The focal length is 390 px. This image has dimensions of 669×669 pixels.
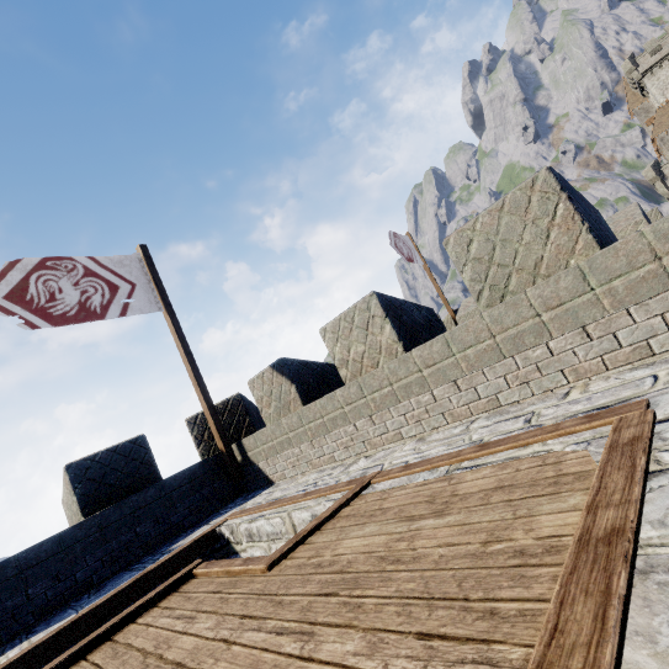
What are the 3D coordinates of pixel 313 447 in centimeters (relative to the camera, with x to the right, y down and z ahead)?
(-33, 186, 664)

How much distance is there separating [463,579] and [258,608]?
149 centimetres

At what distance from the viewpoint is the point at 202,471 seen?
8.18 meters

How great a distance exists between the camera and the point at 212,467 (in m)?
8.32

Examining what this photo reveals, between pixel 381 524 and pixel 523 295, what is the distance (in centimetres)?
253

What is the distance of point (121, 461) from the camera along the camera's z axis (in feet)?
25.1

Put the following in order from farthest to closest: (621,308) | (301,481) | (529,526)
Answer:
(301,481) > (621,308) > (529,526)

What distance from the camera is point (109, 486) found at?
291 inches

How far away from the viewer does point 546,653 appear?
113 centimetres

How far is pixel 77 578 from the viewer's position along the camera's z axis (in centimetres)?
645

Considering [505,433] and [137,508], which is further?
[137,508]

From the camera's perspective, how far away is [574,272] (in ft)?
11.4

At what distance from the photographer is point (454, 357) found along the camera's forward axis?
452 cm

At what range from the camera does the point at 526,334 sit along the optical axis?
3.90 m

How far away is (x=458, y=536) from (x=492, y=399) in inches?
98.0

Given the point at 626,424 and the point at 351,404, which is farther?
the point at 351,404

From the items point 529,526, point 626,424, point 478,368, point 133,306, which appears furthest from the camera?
point 133,306

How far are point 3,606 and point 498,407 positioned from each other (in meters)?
7.21

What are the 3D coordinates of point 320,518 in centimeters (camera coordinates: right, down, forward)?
(-11, 163, 360)

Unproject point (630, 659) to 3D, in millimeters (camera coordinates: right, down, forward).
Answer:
(772, 845, 1029)

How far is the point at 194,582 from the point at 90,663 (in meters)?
0.89

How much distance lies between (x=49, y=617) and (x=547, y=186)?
8558mm

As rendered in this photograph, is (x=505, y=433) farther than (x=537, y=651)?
Yes
